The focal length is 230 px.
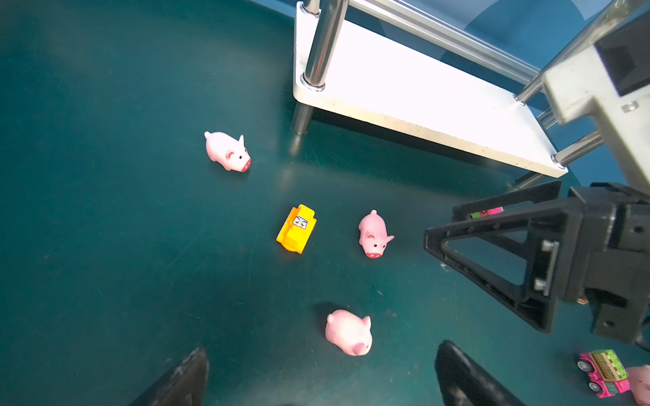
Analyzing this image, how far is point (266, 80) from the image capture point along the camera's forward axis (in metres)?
0.336

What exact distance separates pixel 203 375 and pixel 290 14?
552mm

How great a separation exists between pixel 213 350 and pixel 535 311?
21.6 centimetres

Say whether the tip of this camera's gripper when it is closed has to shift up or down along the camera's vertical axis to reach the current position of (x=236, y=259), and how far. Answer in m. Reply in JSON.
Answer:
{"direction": "up", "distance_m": 0.021}

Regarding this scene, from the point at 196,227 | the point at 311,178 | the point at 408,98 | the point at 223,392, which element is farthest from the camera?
the point at 408,98

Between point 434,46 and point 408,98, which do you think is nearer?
point 408,98

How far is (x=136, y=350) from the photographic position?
0.165 m

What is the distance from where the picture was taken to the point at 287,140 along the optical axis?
0.300m

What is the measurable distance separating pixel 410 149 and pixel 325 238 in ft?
0.769

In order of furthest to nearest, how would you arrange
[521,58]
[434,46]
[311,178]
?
1. [521,58]
2. [434,46]
3. [311,178]

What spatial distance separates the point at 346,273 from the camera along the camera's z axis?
0.249m

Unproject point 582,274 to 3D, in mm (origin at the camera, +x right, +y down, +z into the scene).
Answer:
(122, 21, 105)

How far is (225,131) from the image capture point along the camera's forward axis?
27.3 cm

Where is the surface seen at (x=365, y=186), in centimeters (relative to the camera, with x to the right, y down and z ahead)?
(6.2, -4.9, 31.2)

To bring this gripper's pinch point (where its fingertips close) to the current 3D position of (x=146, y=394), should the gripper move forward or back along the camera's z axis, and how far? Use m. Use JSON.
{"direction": "back", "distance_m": 0.023}

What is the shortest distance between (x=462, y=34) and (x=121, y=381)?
0.694 m

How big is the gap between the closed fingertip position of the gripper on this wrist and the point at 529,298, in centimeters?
12.5

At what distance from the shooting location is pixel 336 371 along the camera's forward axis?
0.205 m

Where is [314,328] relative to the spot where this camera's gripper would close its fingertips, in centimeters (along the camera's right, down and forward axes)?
(-0.5, 3.9, 12.0)

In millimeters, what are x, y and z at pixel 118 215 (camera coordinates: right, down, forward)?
(-175, -9, 198)

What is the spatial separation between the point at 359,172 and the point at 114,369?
0.303m

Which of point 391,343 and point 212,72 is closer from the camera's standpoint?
point 391,343

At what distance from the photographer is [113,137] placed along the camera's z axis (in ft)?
0.738

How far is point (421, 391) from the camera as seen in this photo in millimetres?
223

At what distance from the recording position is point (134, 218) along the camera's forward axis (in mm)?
201

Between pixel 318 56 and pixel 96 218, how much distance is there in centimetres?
24.6

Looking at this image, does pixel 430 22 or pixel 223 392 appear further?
pixel 430 22
